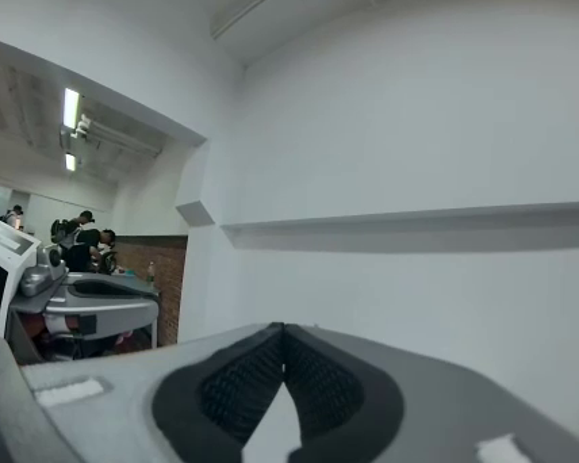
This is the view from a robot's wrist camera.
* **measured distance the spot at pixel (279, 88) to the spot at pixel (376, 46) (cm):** 66
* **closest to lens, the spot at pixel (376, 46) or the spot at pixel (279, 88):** spot at pixel (376, 46)
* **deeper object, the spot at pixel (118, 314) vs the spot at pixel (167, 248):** spot at pixel (167, 248)
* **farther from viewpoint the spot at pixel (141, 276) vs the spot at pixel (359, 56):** spot at pixel (141, 276)
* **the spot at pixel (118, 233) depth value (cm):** 344
